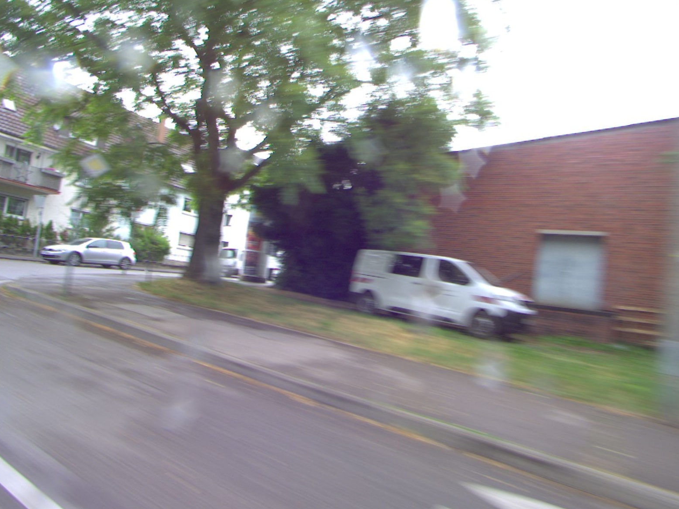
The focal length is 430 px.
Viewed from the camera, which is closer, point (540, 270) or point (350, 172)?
point (540, 270)

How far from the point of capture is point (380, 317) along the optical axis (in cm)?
1256

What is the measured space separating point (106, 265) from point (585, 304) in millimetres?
21080

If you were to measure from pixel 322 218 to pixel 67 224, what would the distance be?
19912 mm

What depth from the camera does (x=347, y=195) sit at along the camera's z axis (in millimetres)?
15663

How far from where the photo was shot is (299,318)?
35.1ft

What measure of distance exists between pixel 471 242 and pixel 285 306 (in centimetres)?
666

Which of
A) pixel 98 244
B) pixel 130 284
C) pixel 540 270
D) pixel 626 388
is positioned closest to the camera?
pixel 626 388

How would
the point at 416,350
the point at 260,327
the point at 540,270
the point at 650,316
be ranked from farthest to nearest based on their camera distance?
the point at 540,270
the point at 650,316
the point at 260,327
the point at 416,350

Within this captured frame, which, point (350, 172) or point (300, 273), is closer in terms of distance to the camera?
point (350, 172)

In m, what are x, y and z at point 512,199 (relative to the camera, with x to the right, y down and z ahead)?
(5.60, -1.71, 13.81)

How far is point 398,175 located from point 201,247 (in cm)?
661

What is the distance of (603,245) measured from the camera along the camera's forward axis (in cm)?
1258

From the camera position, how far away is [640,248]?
11781 mm

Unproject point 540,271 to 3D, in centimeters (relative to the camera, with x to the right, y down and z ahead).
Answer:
(636, 54, 1340)

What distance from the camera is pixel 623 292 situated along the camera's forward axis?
38.8ft

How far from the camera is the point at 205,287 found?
12.9 metres

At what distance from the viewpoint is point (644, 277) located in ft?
38.1

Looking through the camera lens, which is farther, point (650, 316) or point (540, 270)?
point (540, 270)

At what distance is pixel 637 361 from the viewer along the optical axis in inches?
351

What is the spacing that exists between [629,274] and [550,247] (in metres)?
2.28

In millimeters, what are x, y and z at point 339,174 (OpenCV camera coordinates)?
(15, -3034, 16900)

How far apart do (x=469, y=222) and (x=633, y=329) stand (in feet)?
18.4
